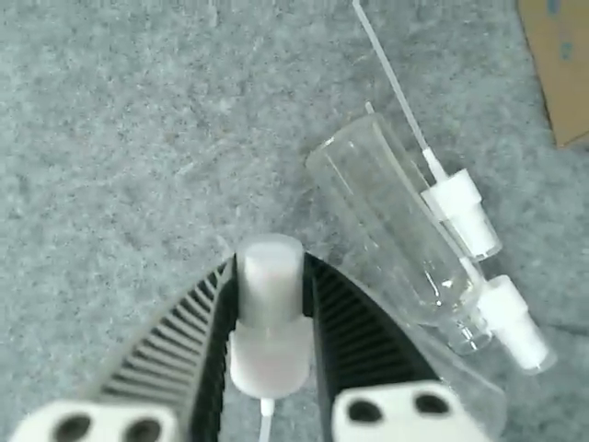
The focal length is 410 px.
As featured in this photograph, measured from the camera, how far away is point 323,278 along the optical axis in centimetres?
12.0

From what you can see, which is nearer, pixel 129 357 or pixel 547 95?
pixel 129 357

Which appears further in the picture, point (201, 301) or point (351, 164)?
point (351, 164)

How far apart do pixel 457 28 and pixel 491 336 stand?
16.9cm

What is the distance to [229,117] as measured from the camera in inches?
9.42

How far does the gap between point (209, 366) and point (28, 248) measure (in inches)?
7.82

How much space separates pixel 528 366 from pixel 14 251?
28.0cm

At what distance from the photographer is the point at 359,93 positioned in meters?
0.234

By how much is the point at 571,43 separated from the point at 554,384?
15.8 cm

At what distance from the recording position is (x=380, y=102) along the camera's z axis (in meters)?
0.232

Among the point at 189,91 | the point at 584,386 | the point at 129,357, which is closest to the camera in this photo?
the point at 129,357

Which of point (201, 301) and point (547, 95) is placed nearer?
point (201, 301)

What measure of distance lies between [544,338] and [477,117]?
0.387 feet

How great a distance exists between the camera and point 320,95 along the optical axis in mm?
236

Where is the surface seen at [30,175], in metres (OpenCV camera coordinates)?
(-0.154, -0.028, 0.245)

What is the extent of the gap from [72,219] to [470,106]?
0.757 ft

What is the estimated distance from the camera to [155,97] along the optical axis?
0.808ft

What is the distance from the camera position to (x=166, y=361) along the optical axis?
0.286 feet

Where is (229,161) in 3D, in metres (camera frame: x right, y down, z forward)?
(-0.036, -0.035, 0.234)

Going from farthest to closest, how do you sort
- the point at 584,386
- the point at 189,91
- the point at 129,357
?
the point at 189,91 → the point at 584,386 → the point at 129,357

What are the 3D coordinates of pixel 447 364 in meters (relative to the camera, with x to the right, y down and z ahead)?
(0.076, 0.070, 0.206)

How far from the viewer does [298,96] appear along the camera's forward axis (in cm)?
23.8

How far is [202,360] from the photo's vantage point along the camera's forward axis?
8.8 cm
